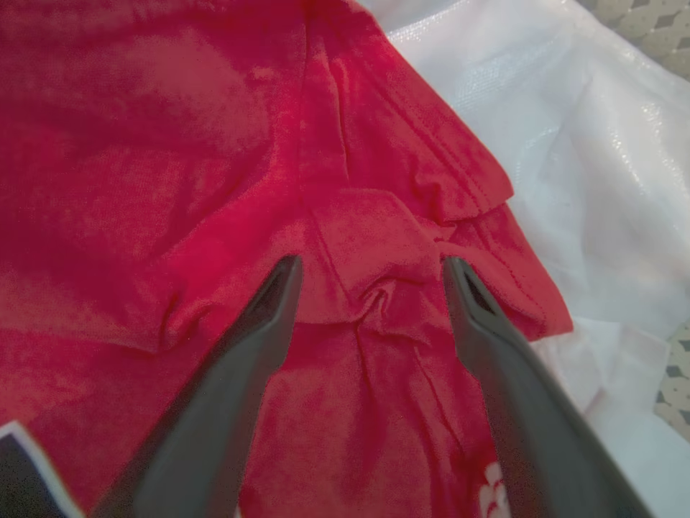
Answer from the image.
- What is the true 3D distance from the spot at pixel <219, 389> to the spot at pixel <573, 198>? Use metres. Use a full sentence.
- The 3D distance between the spot at pixel <219, 389> and the spot at pixel <573, 198> comes to 0.160 meters.
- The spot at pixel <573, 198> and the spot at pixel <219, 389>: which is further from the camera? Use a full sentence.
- When the spot at pixel <573, 198> and the spot at pixel <219, 389> are compared by camera distance, the farther is the spot at pixel <573, 198>.
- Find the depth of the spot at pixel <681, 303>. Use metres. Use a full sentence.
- In camera coordinates, the spot at pixel <681, 303> has a depth of 0.141 meters.
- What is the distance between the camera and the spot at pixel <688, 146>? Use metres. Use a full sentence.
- The spot at pixel <688, 146> lies at roughly 0.131 meters from the camera.
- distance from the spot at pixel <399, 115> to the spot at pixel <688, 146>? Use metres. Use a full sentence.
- The estimated distance from the spot at pixel <688, 146> to the spot at pixel <399, 115> is 0.121 meters.
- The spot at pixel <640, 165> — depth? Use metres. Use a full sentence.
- The camera sees the spot at pixel <640, 165> at a depth of 0.139 meters.
